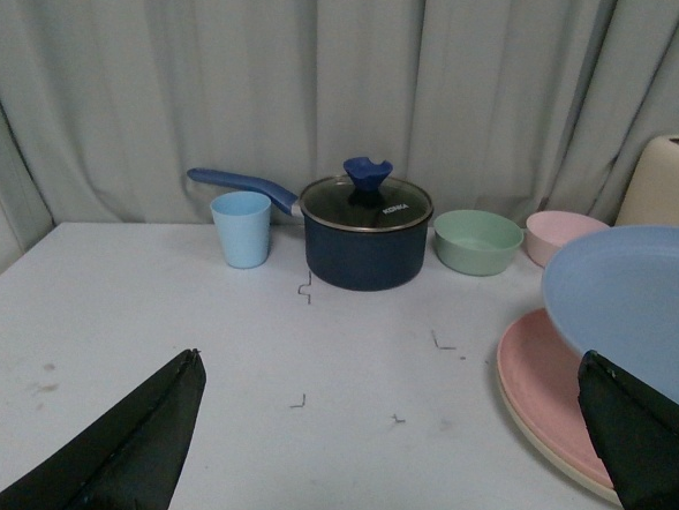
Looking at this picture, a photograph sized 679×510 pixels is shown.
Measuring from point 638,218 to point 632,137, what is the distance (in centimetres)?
11.1

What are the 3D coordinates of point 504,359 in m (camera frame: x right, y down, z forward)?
(0.154, 0.097, 0.428)

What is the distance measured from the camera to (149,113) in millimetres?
589

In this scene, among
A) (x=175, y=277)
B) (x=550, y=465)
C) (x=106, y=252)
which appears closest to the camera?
(x=550, y=465)

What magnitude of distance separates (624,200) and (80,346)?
0.73 meters

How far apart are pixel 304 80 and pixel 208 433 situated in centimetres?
42.7

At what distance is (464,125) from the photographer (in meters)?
0.61

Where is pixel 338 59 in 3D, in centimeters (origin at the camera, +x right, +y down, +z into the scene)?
(-0.1, -23.8, 56.0)

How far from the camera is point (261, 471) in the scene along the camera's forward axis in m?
0.36

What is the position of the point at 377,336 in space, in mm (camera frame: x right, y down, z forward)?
(41, 89, 502)

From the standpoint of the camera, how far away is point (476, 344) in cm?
49.2

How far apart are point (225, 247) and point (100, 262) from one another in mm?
180

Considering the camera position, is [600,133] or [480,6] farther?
[600,133]

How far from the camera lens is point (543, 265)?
63.2 centimetres

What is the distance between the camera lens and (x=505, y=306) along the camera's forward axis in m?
0.55

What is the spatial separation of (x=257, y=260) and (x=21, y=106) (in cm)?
36.0

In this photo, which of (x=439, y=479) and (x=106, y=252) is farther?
(x=106, y=252)

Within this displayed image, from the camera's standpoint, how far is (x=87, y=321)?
0.52m

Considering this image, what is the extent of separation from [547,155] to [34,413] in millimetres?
665

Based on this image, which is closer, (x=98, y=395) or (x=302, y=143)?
(x=98, y=395)

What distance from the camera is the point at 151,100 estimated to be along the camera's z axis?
1.903ft

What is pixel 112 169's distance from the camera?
0.65 meters

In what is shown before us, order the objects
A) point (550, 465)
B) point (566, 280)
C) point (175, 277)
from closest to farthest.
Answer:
1. point (550, 465)
2. point (566, 280)
3. point (175, 277)
